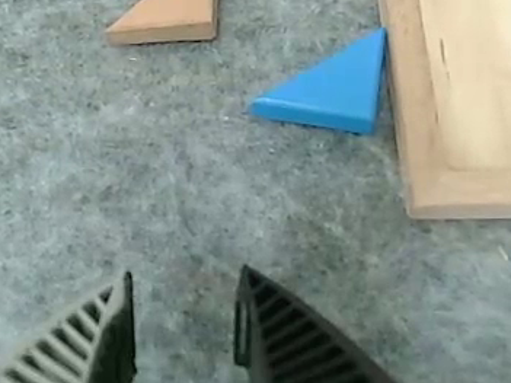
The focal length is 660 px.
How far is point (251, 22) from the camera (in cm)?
21.2
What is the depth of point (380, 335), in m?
0.165
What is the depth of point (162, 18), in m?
0.203
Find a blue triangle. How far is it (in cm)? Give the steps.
Position in the image: (329, 91)
Endpoints: (314, 64), (353, 133)
Size in pixels = sqrt((353 - 314)^2 + (133 - 64)^2) = 79 px
True size ≈ 2.3 cm
Depth = focal length * true size / size in pixels = 660 * 2.3 / 79 = 19.2 cm
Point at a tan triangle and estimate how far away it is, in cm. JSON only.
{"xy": [178, 5], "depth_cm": 20.4}
